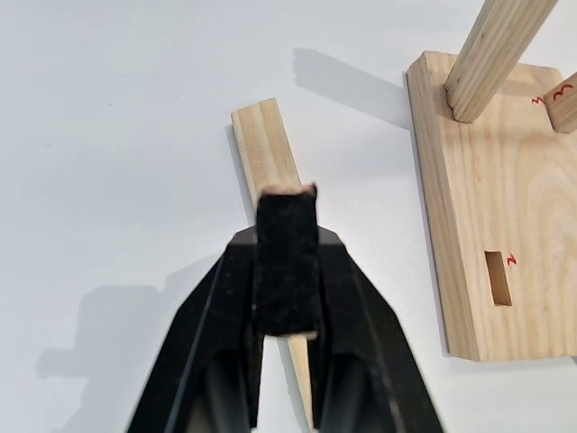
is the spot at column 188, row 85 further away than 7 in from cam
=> Yes
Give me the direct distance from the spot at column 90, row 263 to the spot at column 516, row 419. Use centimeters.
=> Close to 30 cm.
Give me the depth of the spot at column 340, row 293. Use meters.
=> About 0.07 m from the camera.
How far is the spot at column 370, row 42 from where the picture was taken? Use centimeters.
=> The depth is 25 cm.
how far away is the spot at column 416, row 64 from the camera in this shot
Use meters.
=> The spot at column 416, row 64 sits about 0.23 m away.
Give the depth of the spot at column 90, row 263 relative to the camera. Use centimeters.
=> Its depth is about 18 cm.
